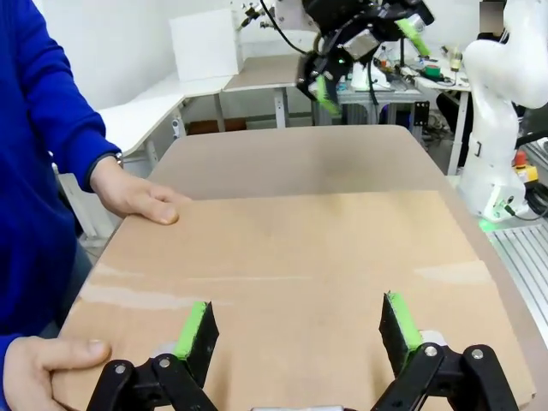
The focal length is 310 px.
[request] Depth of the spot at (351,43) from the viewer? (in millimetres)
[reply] 262 mm.
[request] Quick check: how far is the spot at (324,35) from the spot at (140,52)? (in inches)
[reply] 97.8 in.
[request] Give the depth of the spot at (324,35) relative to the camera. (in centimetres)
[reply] 30.1 cm.
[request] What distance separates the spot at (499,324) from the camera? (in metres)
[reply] 0.170 m.
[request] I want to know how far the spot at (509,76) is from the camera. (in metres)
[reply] 0.416 m.
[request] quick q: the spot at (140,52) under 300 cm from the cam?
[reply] Yes.
